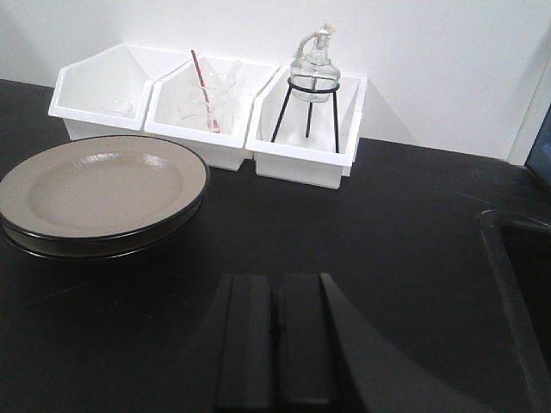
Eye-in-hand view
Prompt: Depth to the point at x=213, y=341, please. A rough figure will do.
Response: 9 centimeters

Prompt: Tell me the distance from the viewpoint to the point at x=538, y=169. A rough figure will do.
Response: 71 centimeters

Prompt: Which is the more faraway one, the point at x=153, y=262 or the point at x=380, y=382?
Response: The point at x=153, y=262

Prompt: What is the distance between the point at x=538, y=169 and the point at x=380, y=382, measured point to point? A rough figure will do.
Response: 77 centimeters

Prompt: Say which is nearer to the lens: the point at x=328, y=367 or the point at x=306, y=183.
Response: The point at x=328, y=367

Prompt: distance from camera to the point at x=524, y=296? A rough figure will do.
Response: 48 centimeters

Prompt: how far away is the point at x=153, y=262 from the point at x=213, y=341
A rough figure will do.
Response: 41 centimeters

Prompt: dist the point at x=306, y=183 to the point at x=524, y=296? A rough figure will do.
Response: 31 centimeters

